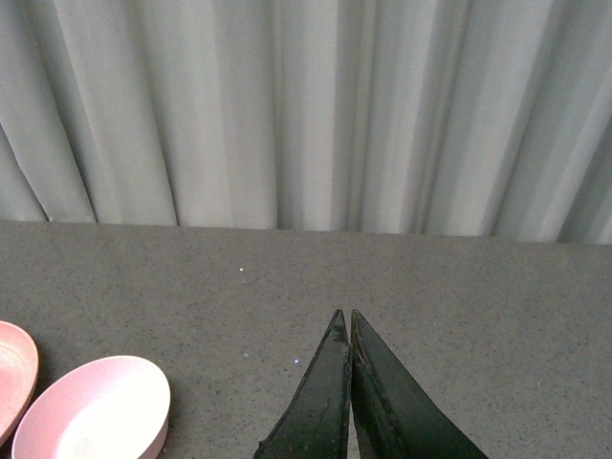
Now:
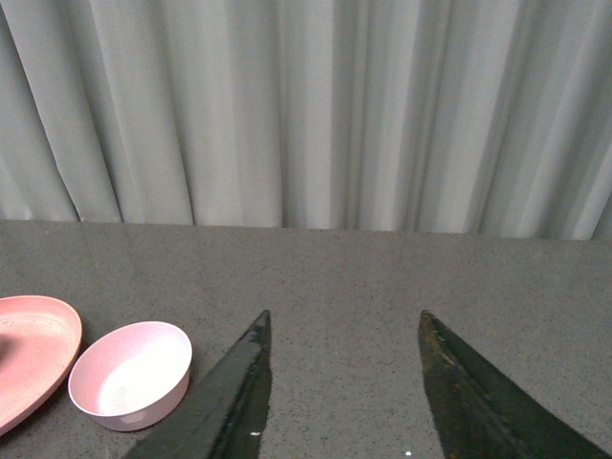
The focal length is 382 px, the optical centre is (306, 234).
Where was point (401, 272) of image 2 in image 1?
[412, 283]
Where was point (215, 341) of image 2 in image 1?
[200, 374]
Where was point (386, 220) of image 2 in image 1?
[393, 221]
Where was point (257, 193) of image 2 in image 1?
[249, 191]
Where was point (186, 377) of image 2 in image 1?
[163, 429]
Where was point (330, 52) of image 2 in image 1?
[334, 28]
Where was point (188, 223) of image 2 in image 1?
[171, 224]
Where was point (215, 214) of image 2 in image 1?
[201, 214]
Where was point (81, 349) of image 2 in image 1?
[38, 388]
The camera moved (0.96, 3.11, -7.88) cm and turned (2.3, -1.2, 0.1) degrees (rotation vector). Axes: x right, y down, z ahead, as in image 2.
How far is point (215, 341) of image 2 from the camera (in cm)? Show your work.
In image 1: (200, 374)
Lens distortion: small
With the camera's turn undone = (200, 374) rotated by (-2.3, 1.2, -0.1) degrees = (207, 391)
Shift in y = 391 - 341 = 50 px
Pixels from centre = 391 - 234 = 157 px
Depth = (focal length × move down - pixels from centre × move ahead) / shift = (382 × 3.11 - 157 × (-7.88)) / 50 = (1188.02 - (-1237.16)) / 50 = 2425.18 / 50 = 48.5 cm
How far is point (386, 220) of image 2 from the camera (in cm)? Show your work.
In image 1: (393, 221)
Lens distortion: small
With the camera's turn undone = (393, 221) rotated by (-2.3, 1.2, -0.1) degrees = (401, 236)
Shift in y = 236 - 220 = 16 px
Pixels from centre = 236 - 234 = 2 px
Depth = (focal length × move down - pixels from centre × move ahead) / shift = (382 × 3.11 - 2 × (-7.88)) / 16 = (1188.02 - (-15.76)) / 16 = 1203.78 / 16 = 75.2 cm
